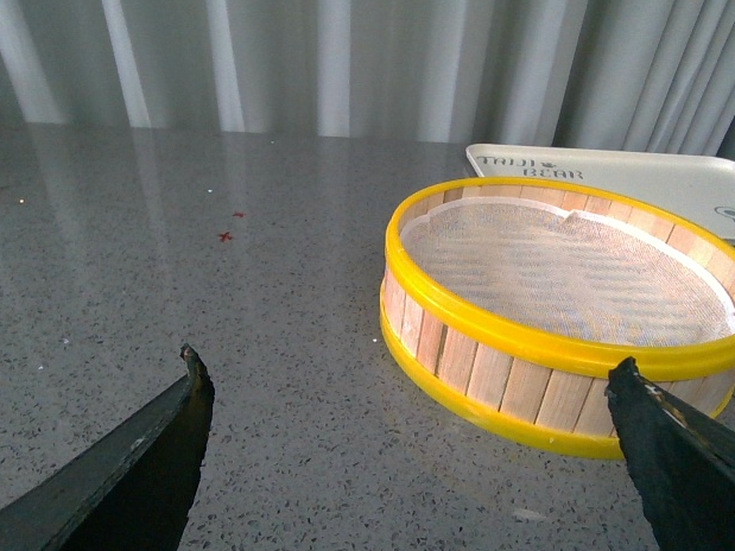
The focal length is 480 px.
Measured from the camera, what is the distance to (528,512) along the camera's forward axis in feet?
0.666

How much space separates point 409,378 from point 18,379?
217 mm

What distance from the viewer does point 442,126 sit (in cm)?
69.4

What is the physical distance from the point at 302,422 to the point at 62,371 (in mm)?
143

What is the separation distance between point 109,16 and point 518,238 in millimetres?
595

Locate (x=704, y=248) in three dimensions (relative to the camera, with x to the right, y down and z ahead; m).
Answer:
(0.223, -0.018, 0.312)

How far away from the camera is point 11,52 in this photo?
25.17 inches

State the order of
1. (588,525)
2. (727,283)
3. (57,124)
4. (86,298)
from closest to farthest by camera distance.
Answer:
(588,525) → (727,283) → (86,298) → (57,124)

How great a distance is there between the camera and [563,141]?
2.391 feet

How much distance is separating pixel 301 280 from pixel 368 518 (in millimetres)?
197

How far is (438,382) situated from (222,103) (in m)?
0.597

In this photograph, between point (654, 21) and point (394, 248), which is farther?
point (654, 21)

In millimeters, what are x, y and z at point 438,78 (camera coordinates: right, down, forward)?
(99, -274, 666)

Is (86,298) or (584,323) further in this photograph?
(86,298)

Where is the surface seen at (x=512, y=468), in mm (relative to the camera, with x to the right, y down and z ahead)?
(68, 91, 222)

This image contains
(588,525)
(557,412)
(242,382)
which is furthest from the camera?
(242,382)

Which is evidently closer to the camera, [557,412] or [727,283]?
[557,412]

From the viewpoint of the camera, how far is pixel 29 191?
0.487 metres

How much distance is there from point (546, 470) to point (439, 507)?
5.7 cm

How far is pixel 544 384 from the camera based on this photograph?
0.708ft

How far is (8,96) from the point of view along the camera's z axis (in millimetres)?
692

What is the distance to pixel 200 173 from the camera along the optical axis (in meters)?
0.558

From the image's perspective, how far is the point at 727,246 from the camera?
298 millimetres
